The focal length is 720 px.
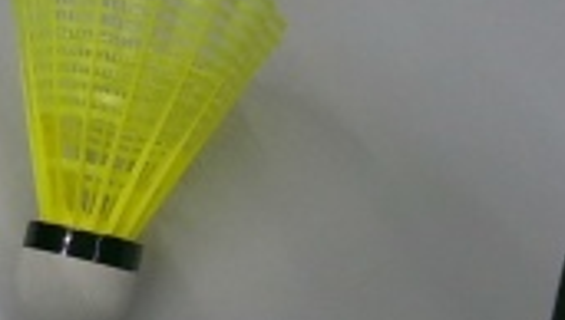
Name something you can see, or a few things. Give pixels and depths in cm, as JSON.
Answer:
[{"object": "shuttlecock", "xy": [127, 113], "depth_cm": 14.7}]

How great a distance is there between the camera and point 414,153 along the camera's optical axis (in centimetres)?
20.0

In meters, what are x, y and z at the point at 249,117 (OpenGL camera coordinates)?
(-0.009, 0.011, -0.197)

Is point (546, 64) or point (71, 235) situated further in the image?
point (546, 64)

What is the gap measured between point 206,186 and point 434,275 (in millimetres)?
59

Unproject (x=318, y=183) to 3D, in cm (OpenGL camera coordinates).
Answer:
(0.8, -0.6, -19.1)

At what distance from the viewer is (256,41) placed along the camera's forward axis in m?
0.162

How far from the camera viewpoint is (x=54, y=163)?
0.484 feet

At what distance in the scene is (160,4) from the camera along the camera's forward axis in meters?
0.146

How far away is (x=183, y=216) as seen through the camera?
0.592ft

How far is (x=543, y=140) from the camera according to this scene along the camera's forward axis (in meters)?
0.208

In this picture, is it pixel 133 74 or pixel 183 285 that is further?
pixel 183 285

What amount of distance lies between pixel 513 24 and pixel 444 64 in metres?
0.025

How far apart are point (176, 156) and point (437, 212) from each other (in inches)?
2.88

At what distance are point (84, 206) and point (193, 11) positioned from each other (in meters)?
0.046

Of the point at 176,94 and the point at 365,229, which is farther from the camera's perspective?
the point at 365,229

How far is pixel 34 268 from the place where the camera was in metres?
0.143

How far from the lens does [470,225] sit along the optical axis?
0.634 ft
